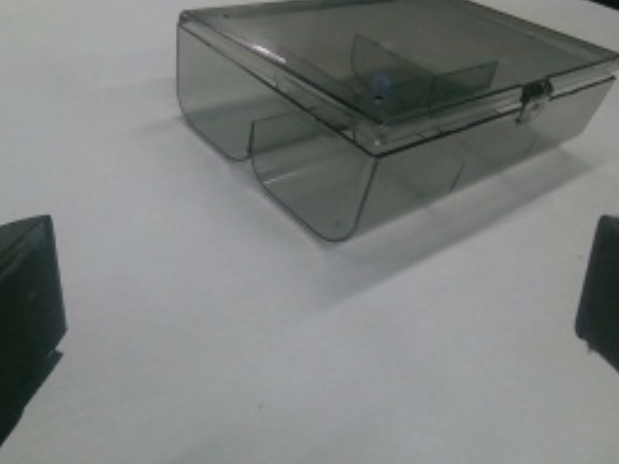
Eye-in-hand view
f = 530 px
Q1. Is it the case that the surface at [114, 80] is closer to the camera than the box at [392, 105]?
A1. No.

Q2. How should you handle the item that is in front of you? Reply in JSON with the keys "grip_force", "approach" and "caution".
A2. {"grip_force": "gentle", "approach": "hold it by opposite sides and keep it level", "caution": "the thin rigid plastic may crack or scratch if squeezed hard"}

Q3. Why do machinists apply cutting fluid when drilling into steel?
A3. Cutting fluid cools and lubricates the drill bit, so it cuts more cleanly and lasts longer.

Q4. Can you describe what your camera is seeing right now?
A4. A see-through, smoky plastic case with a hinged-looking lid and a front latch sits on a plain white surface, with your dark gripper fingers at the left and right edges.

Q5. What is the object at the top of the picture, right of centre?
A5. A transparent plastic case

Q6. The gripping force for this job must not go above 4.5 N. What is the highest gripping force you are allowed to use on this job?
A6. The highest gripping force allowed is 4.5 N.

